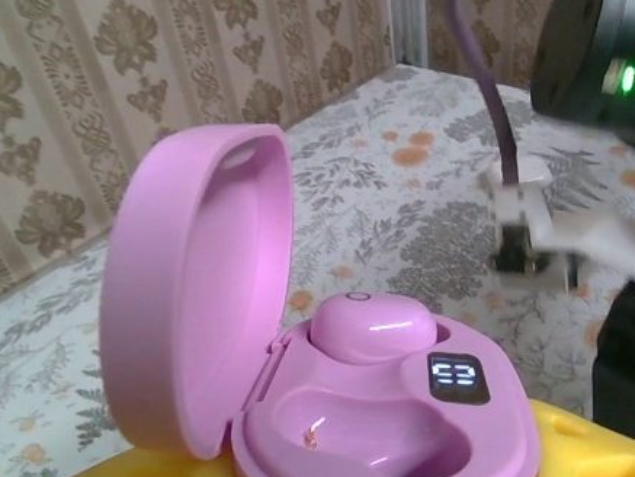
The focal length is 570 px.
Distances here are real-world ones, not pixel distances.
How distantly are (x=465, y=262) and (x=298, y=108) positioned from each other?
38.8 centimetres

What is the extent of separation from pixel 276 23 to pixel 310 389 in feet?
2.24

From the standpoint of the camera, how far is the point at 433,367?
83 millimetres

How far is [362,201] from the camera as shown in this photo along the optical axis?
56.7cm

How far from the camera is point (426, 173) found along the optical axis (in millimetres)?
588

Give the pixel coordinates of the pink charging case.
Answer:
[384, 463]

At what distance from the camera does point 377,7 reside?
2.673 feet

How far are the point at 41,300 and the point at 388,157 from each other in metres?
0.37

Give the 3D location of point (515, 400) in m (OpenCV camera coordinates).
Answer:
(0.027, 0.022, 0.074)

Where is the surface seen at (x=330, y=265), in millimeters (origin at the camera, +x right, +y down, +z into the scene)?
(12, 23, 497)

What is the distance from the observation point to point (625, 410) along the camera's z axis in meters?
0.21

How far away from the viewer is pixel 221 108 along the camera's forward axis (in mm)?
680

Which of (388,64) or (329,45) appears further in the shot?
(388,64)

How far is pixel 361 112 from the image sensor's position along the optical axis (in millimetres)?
722

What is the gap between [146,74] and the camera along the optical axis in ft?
1.96

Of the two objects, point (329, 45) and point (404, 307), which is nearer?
point (404, 307)

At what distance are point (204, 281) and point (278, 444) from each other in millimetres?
27

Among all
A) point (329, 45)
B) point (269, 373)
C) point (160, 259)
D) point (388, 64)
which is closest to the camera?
point (160, 259)
